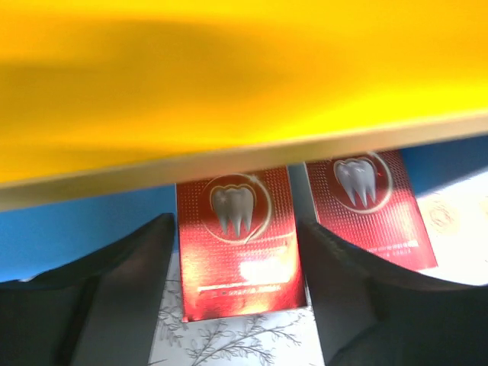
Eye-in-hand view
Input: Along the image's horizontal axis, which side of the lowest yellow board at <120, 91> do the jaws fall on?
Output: Right
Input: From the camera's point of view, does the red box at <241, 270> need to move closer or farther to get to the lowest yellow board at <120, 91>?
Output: Closer
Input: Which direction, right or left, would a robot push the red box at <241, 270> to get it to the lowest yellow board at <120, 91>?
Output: Left
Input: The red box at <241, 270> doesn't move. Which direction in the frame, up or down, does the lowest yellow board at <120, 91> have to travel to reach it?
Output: Down
